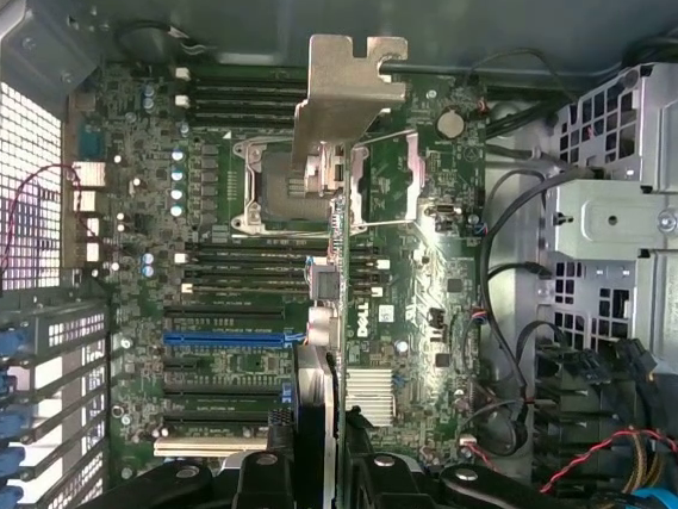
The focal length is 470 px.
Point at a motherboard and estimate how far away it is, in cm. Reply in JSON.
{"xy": [221, 244], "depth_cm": 35.3}
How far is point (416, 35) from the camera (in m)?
0.305
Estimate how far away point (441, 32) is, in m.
0.300
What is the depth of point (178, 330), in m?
0.354
